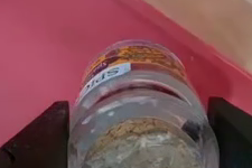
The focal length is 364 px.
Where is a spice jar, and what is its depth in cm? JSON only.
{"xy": [143, 144], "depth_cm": 8.2}
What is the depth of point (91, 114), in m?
0.091
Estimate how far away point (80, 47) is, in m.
0.202
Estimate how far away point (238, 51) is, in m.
0.193
